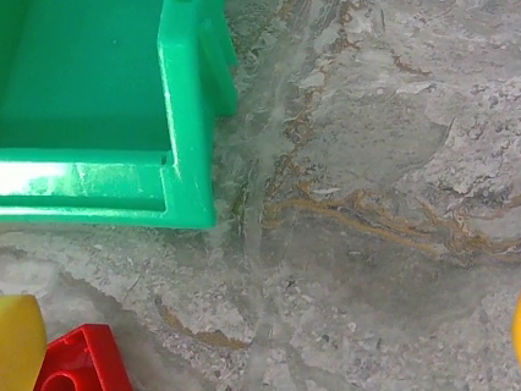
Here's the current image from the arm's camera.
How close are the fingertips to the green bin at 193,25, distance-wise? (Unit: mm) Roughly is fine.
80

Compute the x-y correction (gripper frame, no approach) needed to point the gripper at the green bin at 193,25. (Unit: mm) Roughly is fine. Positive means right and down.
(-23, -43)

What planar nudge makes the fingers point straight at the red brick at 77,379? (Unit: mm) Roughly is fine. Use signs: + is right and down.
(-65, 65)

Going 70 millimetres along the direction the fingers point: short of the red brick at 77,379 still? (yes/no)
No.

